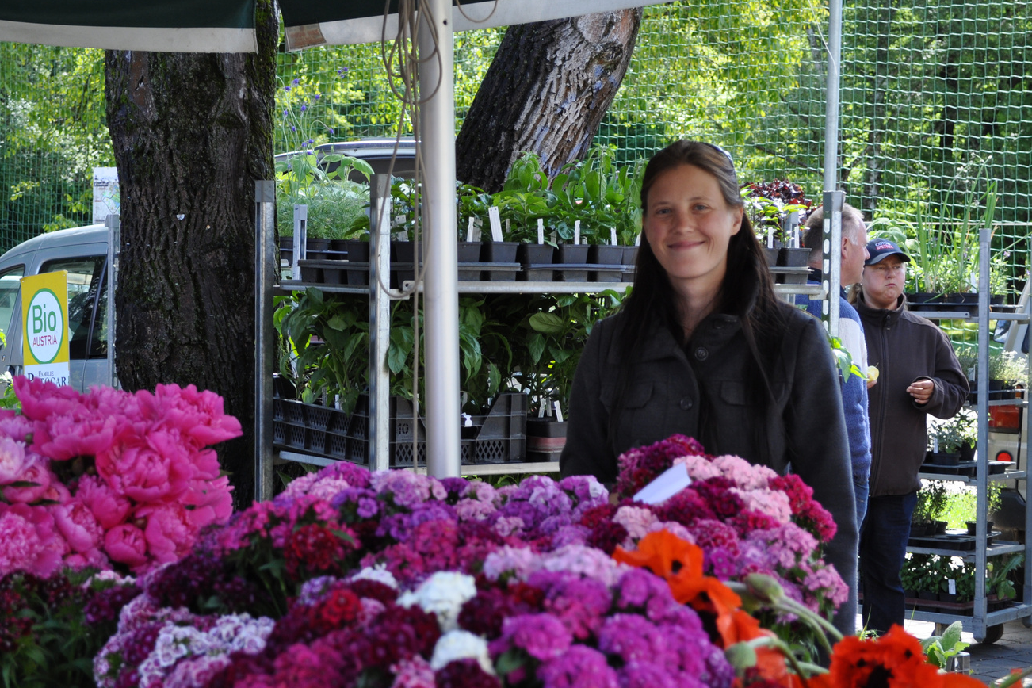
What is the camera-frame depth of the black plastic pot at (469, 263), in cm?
352.3
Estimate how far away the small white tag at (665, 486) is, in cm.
136.0
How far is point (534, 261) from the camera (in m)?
3.693
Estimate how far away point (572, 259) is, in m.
3.732
